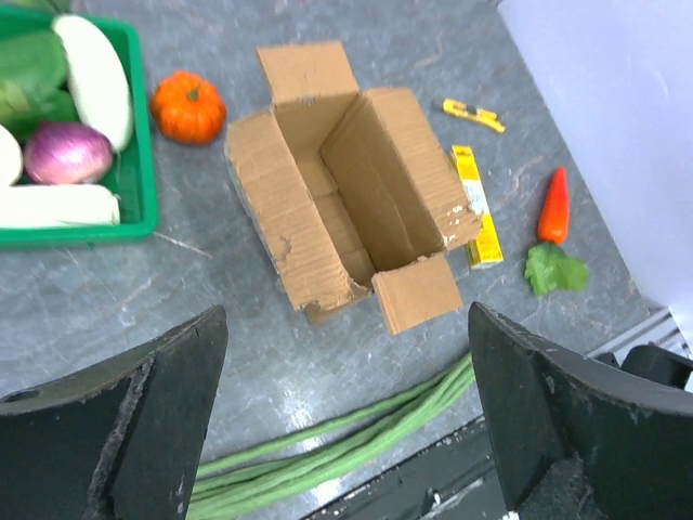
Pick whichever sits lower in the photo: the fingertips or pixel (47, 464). pixel (47, 464)
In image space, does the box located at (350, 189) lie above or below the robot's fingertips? above
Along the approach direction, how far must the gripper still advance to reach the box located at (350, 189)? 13.1 inches
